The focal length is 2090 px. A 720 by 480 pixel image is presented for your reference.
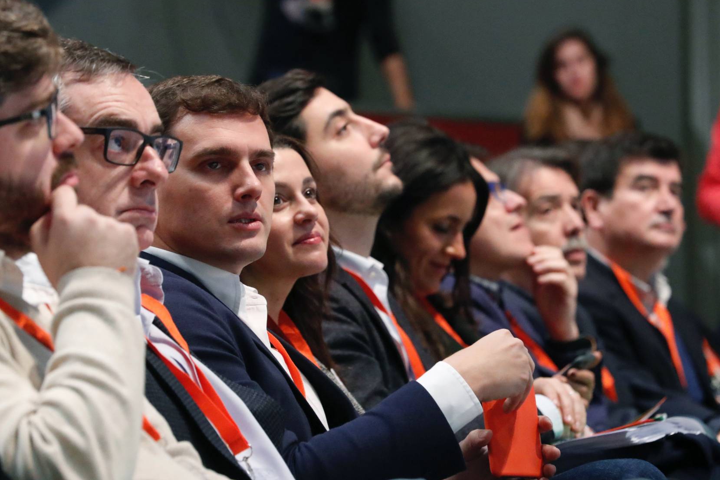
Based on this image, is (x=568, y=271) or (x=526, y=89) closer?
(x=568, y=271)

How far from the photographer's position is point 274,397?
3.75 m

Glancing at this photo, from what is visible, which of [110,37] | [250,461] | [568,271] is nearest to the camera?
[250,461]

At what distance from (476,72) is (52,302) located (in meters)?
10.0

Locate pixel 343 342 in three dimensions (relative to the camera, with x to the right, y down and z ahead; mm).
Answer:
(-38, 237, 4830)

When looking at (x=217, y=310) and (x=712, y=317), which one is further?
(x=712, y=317)

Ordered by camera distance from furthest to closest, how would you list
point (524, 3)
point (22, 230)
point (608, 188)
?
point (524, 3) → point (608, 188) → point (22, 230)

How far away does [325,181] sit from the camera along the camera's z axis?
17.9 ft

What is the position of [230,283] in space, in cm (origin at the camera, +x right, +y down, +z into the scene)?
(-24, 8, 395)

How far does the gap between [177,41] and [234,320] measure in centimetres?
768

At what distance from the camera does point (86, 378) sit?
2452 mm

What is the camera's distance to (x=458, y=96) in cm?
1299

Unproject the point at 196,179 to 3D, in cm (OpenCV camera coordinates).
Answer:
(-31, -12, 401)

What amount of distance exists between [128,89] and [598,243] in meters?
4.97

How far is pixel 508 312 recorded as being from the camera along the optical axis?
6728 millimetres

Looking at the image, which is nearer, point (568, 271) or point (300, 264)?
point (300, 264)

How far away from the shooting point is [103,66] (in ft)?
11.4

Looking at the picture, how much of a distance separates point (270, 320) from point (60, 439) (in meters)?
2.09

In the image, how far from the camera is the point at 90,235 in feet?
8.69

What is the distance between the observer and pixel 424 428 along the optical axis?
3552mm

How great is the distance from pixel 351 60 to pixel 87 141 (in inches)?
315

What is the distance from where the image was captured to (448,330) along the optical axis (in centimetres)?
600

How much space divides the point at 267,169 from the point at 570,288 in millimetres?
2539
